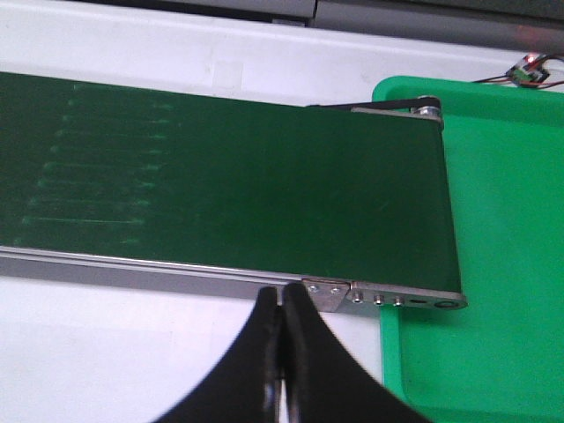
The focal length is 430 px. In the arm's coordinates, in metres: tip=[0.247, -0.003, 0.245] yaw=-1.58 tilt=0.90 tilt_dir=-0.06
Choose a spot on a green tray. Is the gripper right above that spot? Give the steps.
Green tray: pixel (493, 265)
Spot straight below the gripper: (270, 410)
Error right in the picture ≈ 0.195 m
Error up in the picture ≈ 0.114 m
Picture right, in the arm's axes = (cos(yaw), sin(yaw)) = (cos(-1.58), sin(-1.58)) = (-0.009, -1.000)
Picture up, in the arm's axes = (-sin(yaw), cos(yaw)) = (1.000, -0.009)
Move = error right × picture right + error up × picture up = 0.195 × (-0.009, -1.000) + 0.114 × (1.000, -0.009) = (0.112, -0.196) m
Goal = tip + move = (0.247, -0.003) + (0.112, -0.196) = (0.359, -0.199) m
Distance to move = √(0.112² + (-0.196)²) = 0.226 m
Lined up (within 0.02 m)? 0.226 ≥ 0.02, so no
